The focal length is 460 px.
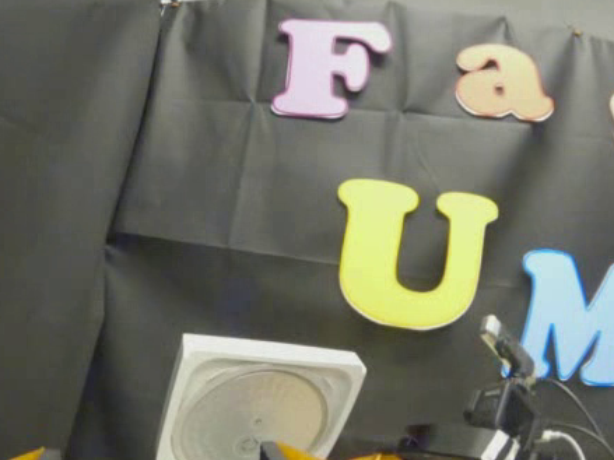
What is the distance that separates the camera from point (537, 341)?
90.3cm

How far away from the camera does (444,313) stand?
94.1cm

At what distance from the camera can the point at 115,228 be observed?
1.035 metres

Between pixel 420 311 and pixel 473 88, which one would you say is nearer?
pixel 420 311

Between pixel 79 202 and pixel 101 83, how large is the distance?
1.141 ft

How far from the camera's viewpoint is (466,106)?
3.490 ft

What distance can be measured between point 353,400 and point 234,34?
3.729 feet

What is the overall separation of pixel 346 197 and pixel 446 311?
363 mm

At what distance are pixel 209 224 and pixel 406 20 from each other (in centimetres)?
88.0

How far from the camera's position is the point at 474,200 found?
0.987m

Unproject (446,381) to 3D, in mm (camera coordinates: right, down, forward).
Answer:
(335, 364, 922)

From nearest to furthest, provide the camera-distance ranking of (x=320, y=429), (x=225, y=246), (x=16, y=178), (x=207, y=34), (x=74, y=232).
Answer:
(x=320, y=429) → (x=16, y=178) → (x=74, y=232) → (x=225, y=246) → (x=207, y=34)

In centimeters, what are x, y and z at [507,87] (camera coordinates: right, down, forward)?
(55.9, -41.3, 105.2)

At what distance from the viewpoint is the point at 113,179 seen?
1025 mm

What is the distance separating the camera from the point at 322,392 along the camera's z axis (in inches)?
22.77

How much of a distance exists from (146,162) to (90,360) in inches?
23.28

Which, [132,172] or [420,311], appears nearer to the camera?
[420,311]

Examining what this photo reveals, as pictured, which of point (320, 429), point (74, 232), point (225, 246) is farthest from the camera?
point (225, 246)

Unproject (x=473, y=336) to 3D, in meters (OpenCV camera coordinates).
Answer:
(0.388, 0.253, 0.933)

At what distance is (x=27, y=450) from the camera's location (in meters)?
0.712

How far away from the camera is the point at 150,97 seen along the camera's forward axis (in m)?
1.150

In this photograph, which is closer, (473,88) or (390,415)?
(390,415)

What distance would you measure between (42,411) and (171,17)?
1.345 m
